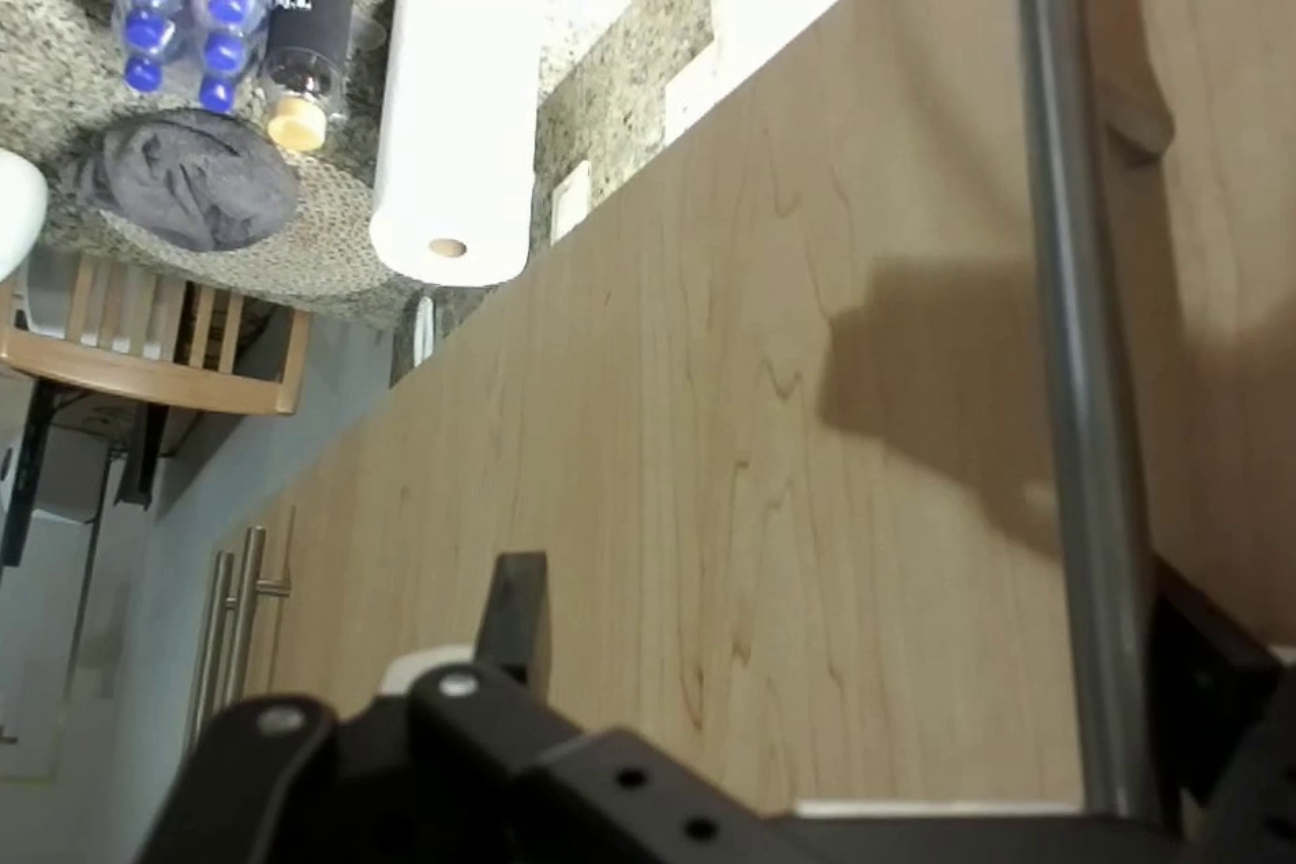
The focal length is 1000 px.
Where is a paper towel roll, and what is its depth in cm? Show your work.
Location: (453, 186)
Edge pixels: (381, 134), (534, 146)
Apparent size = √((534 − 381)² + (146 − 134)²) = 153 px
Real size ≈ 15.4 cm
Depth = focal length × real size ÷ apparent size = 1000 × 15.4 ÷ 153 = 100.7 cm
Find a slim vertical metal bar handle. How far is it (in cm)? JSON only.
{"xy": [1102, 687], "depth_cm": 12.9}
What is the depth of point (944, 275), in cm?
21.2
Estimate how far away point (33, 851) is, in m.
3.783
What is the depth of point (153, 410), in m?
2.994
